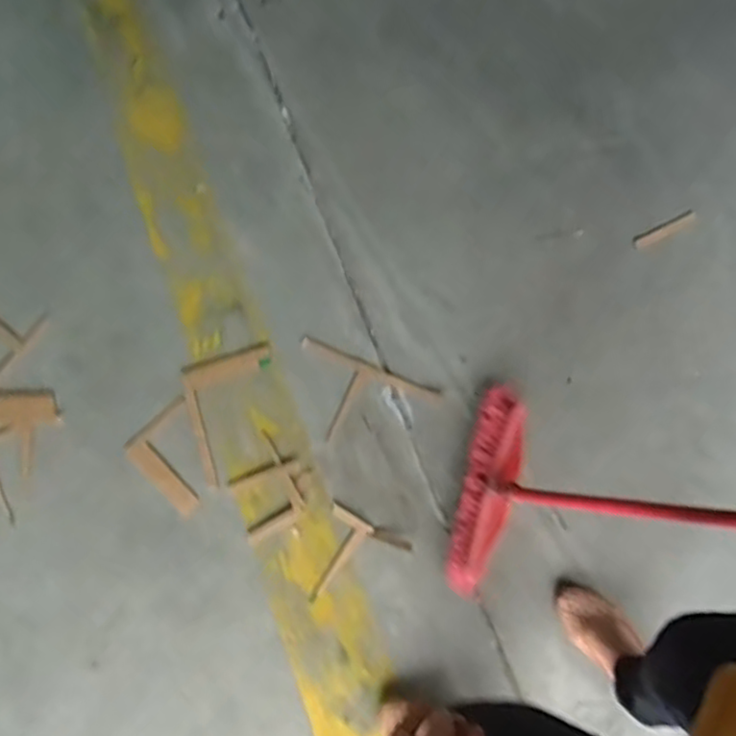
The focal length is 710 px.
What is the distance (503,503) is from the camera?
1.16m

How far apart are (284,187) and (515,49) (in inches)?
20.52

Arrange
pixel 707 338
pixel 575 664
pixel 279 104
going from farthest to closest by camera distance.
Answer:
pixel 279 104
pixel 707 338
pixel 575 664

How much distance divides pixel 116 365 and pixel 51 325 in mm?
150

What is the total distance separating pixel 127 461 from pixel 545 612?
0.76m

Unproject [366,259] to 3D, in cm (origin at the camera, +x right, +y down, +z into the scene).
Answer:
(-0.3, -20.0, 131.1)

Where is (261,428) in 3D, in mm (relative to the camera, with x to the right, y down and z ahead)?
(-187, 106, 1248)

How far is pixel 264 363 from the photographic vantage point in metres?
1.27

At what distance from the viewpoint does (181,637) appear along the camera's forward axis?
1.17 m

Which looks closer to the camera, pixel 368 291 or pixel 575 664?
pixel 575 664

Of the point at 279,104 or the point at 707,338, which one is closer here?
the point at 707,338

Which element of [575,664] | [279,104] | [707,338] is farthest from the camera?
[279,104]

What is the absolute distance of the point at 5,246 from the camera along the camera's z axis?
131.1 cm

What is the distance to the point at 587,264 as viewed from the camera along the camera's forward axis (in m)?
1.28

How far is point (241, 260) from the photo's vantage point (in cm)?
131.5

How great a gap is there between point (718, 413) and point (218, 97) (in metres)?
1.09

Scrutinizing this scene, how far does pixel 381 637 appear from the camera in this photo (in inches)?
45.81

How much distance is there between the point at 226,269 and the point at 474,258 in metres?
0.46

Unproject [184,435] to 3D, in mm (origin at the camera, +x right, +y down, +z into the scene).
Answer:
(-326, 120, 1252)

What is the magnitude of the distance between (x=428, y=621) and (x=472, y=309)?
54.2cm

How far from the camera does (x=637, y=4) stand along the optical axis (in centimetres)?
141.0

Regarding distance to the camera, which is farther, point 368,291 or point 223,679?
point 368,291

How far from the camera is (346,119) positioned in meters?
1.33
